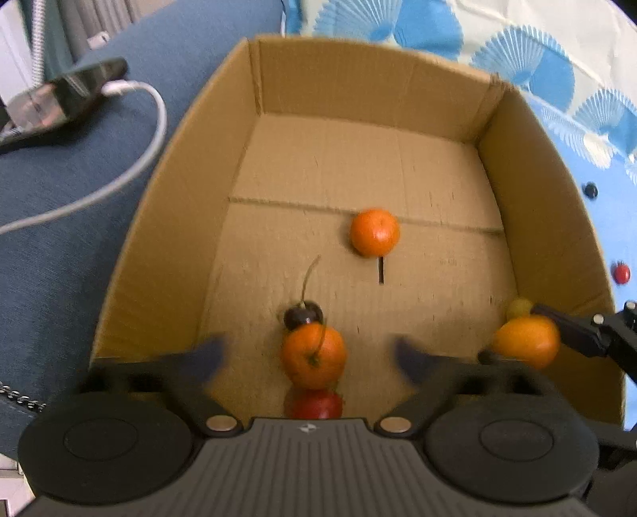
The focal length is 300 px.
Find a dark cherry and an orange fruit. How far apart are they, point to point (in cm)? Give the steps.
Dark cherry: at (303, 313), depth ≈ 18.7 cm
Orange fruit: at (374, 230), depth ≈ 21.3 cm
Offset across the image ≈ 7.6 cm
Depth offset = 21.3 − 18.7 = 2.6 cm
Total distance = √(offset across the image² + depth offset²) = √(7.6² + 2.6²) = 8.0 cm
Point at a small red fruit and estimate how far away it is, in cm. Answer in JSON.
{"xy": [313, 404], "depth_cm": 15.8}
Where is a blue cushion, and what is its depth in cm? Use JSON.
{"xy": [56, 268], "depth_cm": 10.6}
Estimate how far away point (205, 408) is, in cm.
6.2
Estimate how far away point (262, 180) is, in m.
0.258
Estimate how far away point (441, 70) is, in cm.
22.2
